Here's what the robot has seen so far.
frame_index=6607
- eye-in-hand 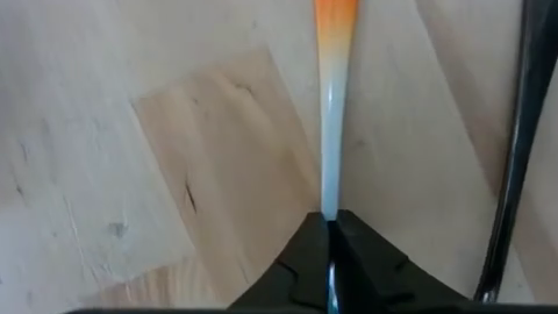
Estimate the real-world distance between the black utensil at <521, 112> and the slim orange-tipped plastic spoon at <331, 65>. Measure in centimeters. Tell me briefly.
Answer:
My estimate is 5.2 centimetres.
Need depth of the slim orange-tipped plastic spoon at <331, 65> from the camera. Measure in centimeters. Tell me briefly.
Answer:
About 9.9 centimetres from the camera.
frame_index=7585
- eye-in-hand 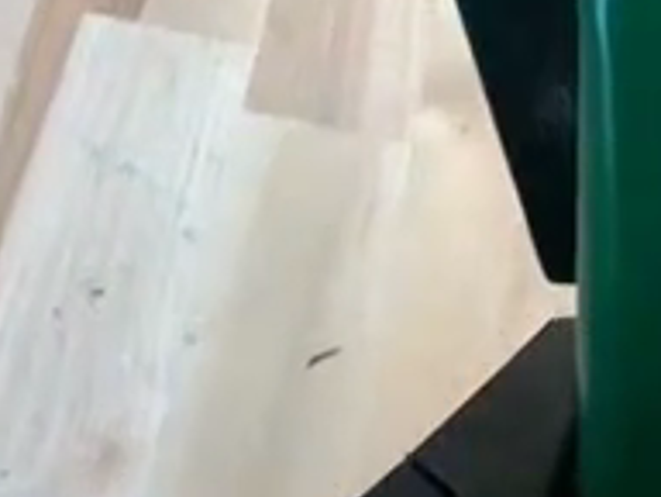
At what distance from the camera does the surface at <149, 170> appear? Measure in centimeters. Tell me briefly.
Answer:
28.5 centimetres.
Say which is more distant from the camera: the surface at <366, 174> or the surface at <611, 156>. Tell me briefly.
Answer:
The farther one is the surface at <366, 174>.
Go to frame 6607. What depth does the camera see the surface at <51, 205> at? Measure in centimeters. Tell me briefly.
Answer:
The surface at <51, 205> sits about 10.7 centimetres away.
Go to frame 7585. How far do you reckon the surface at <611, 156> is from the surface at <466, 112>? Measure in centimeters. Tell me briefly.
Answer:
Roughly 23.8 centimetres.
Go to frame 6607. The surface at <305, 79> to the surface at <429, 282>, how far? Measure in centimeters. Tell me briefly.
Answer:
Straight line: 6.0 centimetres.
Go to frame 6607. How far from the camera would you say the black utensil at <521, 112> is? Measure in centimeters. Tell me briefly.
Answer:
Around 9.8 centimetres.
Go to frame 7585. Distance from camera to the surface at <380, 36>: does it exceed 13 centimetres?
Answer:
yes
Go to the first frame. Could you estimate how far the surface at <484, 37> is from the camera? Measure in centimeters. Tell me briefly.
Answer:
Estimated at 10.0 centimetres.
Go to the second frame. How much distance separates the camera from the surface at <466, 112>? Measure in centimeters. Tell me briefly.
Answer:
About 29.7 centimetres from the camera.
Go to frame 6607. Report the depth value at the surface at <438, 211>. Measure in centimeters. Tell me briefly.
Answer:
The surface at <438, 211> sits about 10.3 centimetres away.
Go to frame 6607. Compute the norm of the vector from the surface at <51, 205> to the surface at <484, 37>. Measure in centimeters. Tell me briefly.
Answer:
Around 12.8 centimetres, point to point.
